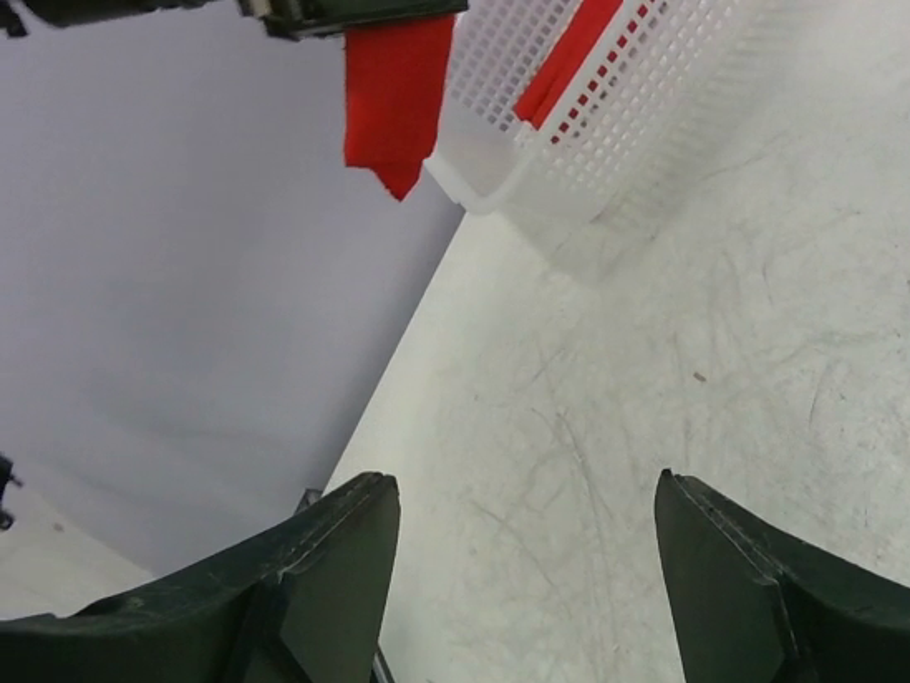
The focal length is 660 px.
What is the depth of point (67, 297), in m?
0.584
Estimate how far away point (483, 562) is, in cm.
50.4
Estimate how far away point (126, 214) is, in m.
0.578
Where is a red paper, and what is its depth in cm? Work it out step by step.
Position in the image: (395, 62)
Edges: (347, 107), (440, 107)
Size in the image = 440 - 347 = 93 px
True size: about 4.7 cm
Depth = focal length * true size / size in the image = 660 * 4.7 / 93 = 33.4 cm
